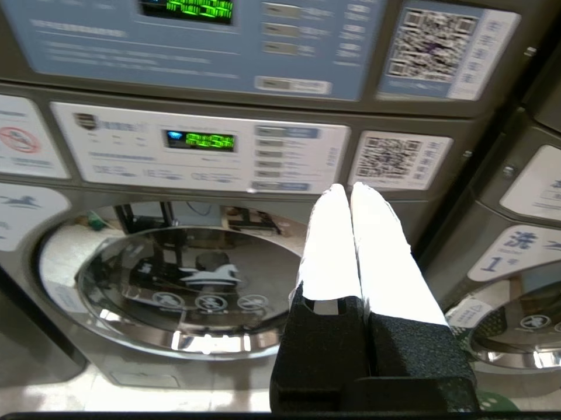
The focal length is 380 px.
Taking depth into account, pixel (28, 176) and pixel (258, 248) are 30.1 cm apart.
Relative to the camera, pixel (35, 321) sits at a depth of 84.8 cm.
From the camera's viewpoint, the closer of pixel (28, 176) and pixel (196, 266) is pixel (28, 176).
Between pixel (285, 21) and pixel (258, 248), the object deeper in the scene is pixel (258, 248).
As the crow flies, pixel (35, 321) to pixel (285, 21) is 85.2 cm.
